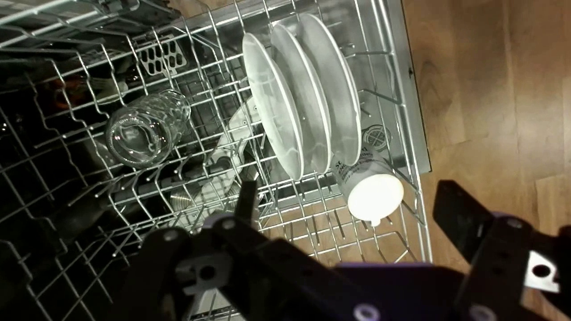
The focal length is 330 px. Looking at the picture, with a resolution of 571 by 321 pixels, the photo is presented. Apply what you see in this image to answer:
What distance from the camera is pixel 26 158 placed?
1.641ft

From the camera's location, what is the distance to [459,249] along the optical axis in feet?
0.452

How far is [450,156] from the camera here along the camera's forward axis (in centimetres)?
118.6

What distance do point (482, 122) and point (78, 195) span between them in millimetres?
1210

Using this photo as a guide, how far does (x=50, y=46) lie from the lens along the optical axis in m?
0.435

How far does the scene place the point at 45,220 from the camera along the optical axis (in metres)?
0.480

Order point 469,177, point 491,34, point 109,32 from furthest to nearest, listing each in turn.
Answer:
point 469,177, point 491,34, point 109,32

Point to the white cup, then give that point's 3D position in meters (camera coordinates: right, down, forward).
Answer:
[372,189], at (0.117, 0.039, 0.448)

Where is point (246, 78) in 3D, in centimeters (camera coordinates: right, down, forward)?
(-6.6, -13.1, 51.8)

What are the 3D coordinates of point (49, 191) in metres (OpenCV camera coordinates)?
(-0.379, 0.049, 0.520)

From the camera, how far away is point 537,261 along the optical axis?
11.0 centimetres

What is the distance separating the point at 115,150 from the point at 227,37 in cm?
25.4

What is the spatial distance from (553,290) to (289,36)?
317 mm

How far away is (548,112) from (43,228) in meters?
1.443

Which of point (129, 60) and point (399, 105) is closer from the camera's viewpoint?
point (399, 105)

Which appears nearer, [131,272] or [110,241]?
[131,272]

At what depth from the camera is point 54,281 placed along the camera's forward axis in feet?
1.614

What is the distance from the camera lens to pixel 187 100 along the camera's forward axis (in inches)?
20.34
